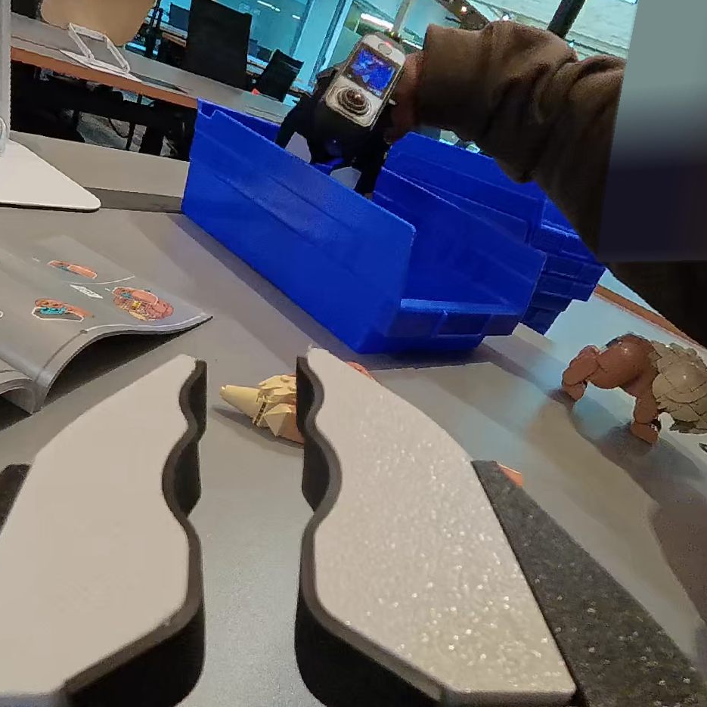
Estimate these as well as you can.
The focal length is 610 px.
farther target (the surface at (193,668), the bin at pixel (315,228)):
bin at pixel (315,228)
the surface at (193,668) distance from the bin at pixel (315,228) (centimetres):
43.2
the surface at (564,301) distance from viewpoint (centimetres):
92.8
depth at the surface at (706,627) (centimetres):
34.4
